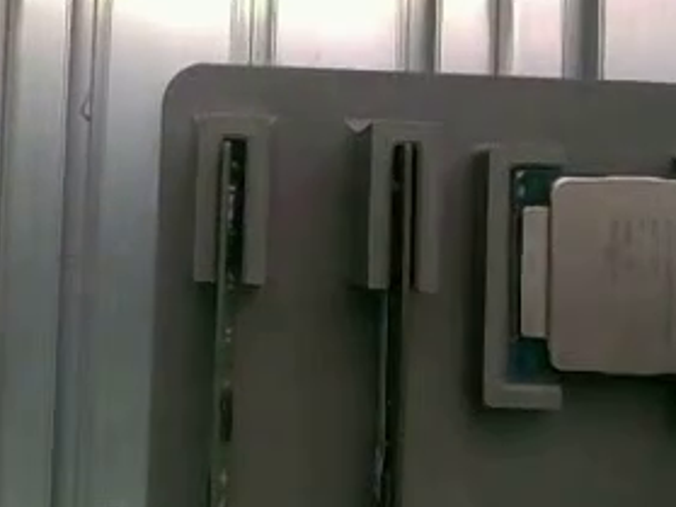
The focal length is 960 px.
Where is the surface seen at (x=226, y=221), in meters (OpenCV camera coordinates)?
(-0.023, -0.007, 0.197)

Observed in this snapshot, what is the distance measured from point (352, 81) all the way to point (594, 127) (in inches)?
2.28

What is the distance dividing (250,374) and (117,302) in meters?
0.035

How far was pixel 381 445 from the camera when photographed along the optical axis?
219 millimetres

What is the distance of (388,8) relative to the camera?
0.231 meters

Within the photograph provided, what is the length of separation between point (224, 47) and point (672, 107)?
0.107 meters

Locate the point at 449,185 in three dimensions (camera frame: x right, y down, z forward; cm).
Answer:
(2.5, -1.6, 22.6)

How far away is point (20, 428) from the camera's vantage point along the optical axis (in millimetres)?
220

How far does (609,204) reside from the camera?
217mm

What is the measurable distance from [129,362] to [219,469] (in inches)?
1.38

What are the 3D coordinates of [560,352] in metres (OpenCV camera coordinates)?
(0.048, 0.021, 0.217)

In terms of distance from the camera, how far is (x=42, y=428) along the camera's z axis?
0.725 feet

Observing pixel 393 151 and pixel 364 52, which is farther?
pixel 364 52

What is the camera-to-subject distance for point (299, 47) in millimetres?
228

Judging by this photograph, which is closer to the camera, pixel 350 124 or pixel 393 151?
pixel 393 151

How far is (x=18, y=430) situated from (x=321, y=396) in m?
0.072

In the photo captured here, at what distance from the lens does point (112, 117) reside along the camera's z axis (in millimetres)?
221

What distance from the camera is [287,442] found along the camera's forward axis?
0.728 ft

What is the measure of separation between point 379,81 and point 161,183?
0.057m

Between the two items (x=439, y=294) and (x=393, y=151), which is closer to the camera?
(x=393, y=151)

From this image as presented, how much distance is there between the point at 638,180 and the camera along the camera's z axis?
0.218 metres
